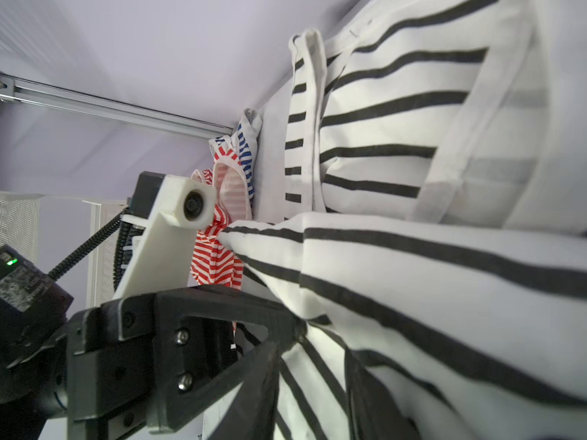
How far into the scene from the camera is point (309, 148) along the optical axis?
0.545 feet

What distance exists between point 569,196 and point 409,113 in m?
0.061

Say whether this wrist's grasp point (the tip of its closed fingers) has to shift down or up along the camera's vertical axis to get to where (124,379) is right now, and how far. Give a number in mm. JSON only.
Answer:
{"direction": "down", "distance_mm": 22}

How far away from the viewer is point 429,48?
9.4cm

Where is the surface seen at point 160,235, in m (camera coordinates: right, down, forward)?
(-0.084, 0.009, 0.162)

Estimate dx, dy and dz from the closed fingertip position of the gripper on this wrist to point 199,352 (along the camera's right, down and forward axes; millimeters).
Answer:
(-57, 18, 43)

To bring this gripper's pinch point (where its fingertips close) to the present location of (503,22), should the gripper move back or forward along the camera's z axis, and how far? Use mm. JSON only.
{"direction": "back", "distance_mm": 26}

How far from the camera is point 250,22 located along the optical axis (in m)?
0.225

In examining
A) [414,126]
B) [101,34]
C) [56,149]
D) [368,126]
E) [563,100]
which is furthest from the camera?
[56,149]

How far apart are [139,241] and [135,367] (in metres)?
0.068

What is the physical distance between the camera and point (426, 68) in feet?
0.310

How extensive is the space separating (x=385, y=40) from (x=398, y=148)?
0.168 ft

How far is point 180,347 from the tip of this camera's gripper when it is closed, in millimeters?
77

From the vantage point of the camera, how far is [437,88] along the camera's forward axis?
0.297 feet

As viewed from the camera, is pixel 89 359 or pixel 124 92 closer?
pixel 89 359

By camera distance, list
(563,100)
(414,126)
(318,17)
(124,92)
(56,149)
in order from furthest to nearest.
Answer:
1. (56,149)
2. (124,92)
3. (318,17)
4. (414,126)
5. (563,100)

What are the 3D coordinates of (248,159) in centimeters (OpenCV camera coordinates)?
(-5.4, -6.9, 30.6)

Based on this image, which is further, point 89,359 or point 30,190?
point 30,190

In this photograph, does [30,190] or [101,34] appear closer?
[101,34]

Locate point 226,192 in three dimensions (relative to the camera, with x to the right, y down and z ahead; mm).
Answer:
(-80, -31, 307)

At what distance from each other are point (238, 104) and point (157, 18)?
18.8cm

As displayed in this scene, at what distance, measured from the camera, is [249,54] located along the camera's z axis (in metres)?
0.277

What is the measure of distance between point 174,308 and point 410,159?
0.447ft

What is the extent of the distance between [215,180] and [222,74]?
0.450 ft

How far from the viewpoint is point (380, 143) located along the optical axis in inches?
4.52

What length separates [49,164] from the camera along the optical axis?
495 millimetres

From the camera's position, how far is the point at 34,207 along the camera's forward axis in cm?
46.1
